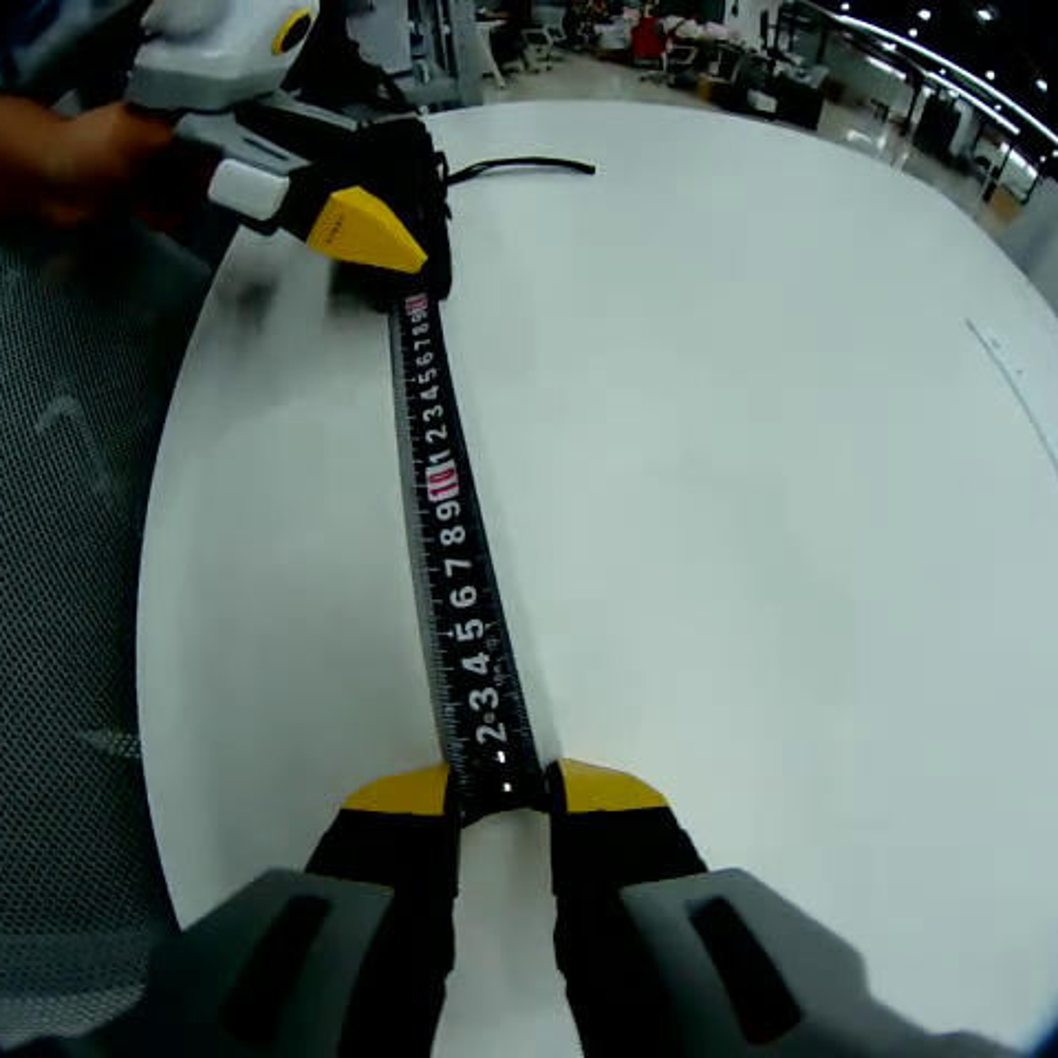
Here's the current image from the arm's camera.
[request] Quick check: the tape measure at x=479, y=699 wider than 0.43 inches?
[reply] Yes
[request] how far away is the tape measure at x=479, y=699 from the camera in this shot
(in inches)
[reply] 4.7 inches
